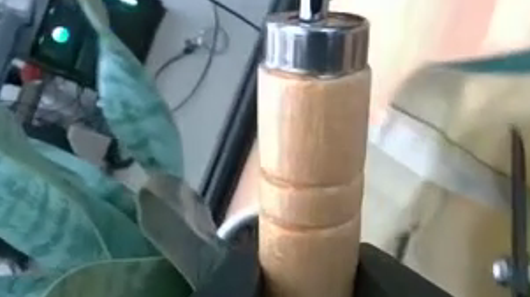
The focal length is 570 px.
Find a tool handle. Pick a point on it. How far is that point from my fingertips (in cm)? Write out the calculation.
Where the fingertips would meet: at (297, 265), depth ≈ 11.0 cm
Tool handle: at (312, 106), depth ≈ 8.1 cm
Forward = object depth − fingertip depth = 8.1 − 11.0 = -2.9 cm
Right of the fingertips ≈ 0.0 cm
Down from the fingertips ≈ -2.7 cm
Total distance = √(forward² + right² + down²) = √((-2.9)² + 0.0² + (-2.7)²) = 4.0 cm
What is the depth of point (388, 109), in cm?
17.4
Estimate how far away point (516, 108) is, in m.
0.174
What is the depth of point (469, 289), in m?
0.207
